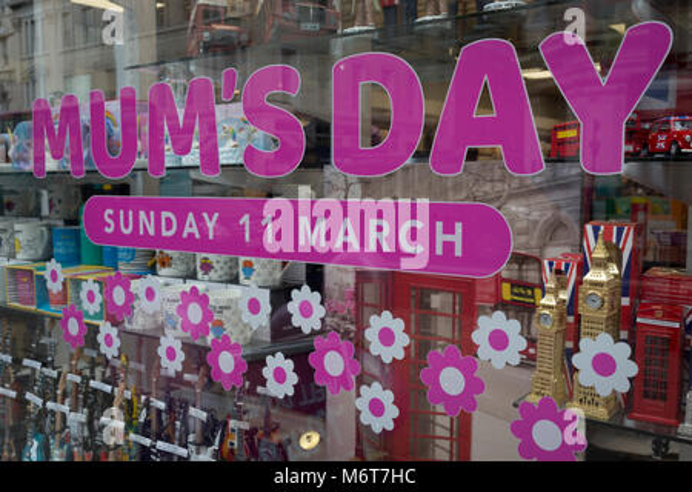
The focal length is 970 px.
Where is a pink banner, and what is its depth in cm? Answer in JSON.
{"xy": [312, 231], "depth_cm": 112.9}
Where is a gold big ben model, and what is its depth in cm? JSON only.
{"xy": [598, 322], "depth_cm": 95.5}
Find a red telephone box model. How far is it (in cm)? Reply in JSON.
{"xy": [658, 363], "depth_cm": 93.5}
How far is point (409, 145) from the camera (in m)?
1.06
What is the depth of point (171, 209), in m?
1.24
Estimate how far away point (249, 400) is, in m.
1.21
